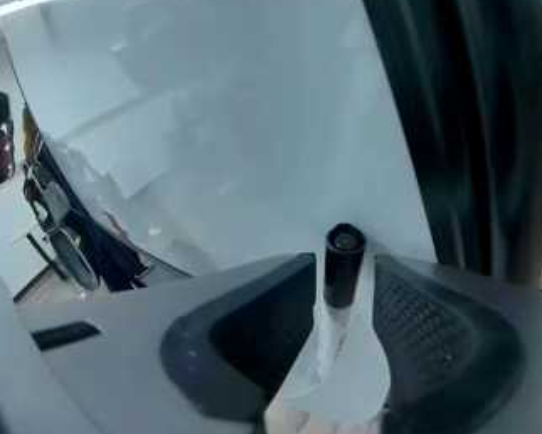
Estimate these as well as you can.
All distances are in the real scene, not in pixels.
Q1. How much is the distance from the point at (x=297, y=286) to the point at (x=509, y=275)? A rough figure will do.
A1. 94 millimetres.

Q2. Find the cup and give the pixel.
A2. No cup visible.

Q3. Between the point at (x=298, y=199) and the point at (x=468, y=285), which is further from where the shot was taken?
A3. The point at (x=298, y=199).

